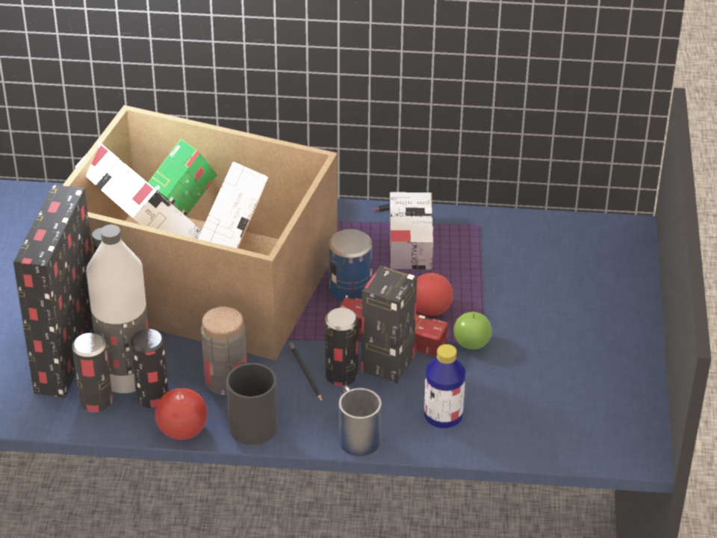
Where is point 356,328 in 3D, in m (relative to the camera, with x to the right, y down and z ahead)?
(-0.003, 0.096, 2.928)

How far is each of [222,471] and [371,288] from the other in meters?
1.079

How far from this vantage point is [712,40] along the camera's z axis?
5095mm

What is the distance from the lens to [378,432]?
2870 millimetres

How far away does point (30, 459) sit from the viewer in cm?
388.4

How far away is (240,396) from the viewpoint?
2830mm

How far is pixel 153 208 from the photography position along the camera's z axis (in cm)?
297.9

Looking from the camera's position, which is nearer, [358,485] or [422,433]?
[422,433]

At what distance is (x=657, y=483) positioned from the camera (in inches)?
112.23

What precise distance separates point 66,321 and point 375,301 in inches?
19.62

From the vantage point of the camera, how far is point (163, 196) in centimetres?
298.0

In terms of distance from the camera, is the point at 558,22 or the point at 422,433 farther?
the point at 558,22

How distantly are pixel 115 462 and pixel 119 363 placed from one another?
38.85 inches

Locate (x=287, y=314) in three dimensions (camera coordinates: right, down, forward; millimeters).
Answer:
(-118, 76, 3048)

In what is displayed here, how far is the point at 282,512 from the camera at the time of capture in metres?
3.779

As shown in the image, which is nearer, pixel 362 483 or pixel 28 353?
pixel 28 353

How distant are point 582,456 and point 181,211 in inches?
32.11
